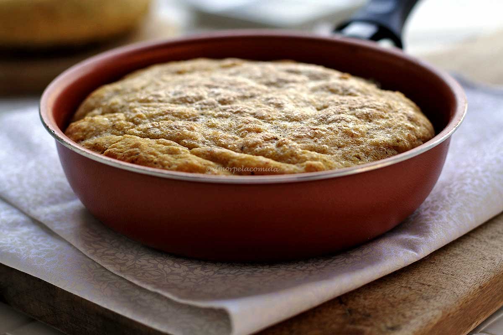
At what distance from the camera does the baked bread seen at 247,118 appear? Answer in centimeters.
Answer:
40.1 centimeters.
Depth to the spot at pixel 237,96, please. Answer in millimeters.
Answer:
427 millimeters.
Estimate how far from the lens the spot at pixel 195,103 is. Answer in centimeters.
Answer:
42.3 centimeters.
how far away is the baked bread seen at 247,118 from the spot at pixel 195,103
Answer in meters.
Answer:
0.035 meters.
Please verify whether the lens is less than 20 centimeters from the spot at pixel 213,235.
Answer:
No.
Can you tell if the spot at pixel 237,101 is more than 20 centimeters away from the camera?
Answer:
Yes.
